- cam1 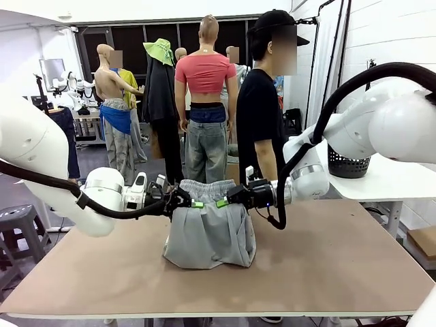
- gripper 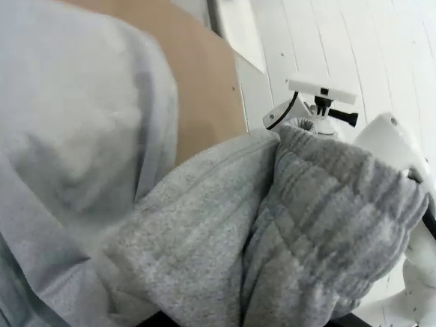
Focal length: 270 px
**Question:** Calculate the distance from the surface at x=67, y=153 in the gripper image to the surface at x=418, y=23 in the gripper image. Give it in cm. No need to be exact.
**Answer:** 200 cm

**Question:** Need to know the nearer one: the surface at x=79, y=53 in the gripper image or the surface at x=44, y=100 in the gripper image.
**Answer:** the surface at x=44, y=100 in the gripper image

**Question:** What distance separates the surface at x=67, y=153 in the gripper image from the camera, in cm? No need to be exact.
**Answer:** 22 cm

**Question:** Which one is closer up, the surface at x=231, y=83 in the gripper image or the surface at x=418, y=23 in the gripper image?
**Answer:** the surface at x=231, y=83 in the gripper image

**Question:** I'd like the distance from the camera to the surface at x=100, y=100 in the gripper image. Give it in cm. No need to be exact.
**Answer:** 27 cm

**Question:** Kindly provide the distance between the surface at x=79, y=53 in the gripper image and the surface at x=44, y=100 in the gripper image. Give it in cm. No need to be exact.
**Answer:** 7 cm

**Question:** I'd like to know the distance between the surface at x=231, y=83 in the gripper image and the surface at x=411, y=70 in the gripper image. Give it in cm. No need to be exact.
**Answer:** 142 cm

